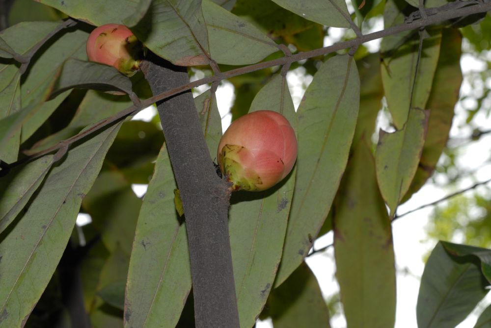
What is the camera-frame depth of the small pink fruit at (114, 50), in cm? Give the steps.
Edges: (88, 36), (142, 58)
Real span across the view ≈ 4.1 cm
Span in the image = sqrt((142 - 88)^2 + (58 - 36)^2) = 58 px
Focal length ≈ 1440 px
Distance = focal length * real span / span in the image = 1440 * 4.1 / 58 = 101.8 cm
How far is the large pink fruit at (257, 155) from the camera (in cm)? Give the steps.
Edges: (257, 110), (257, 191)
Real span across the view ≈ 5.5 cm
Span in the image = 191 - 110 = 81 px
Distance = focal length * real span / span in the image = 1440 * 5.5 / 81 = 97.8 cm
